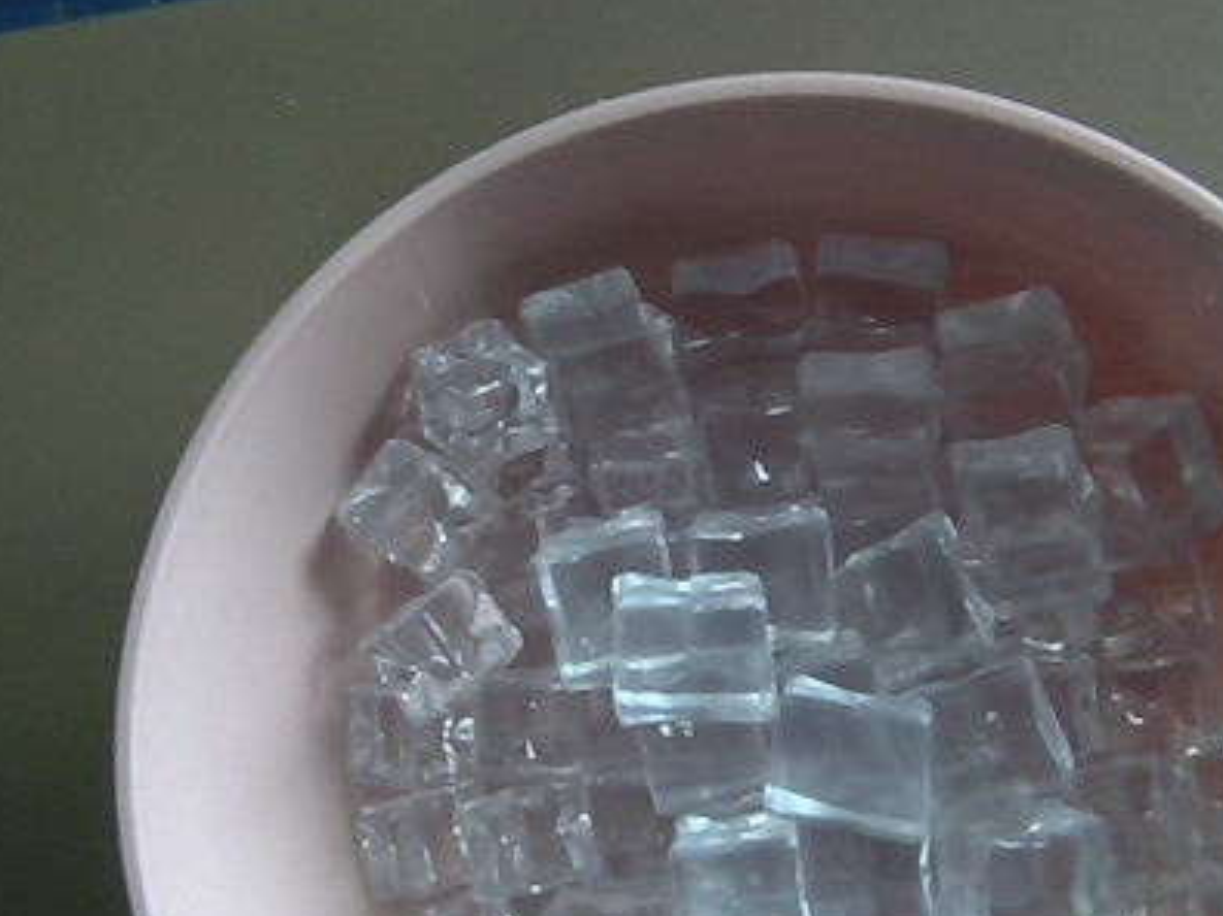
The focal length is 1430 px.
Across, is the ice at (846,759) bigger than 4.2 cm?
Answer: Nope
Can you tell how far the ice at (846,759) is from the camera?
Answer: Roughly 24 cm
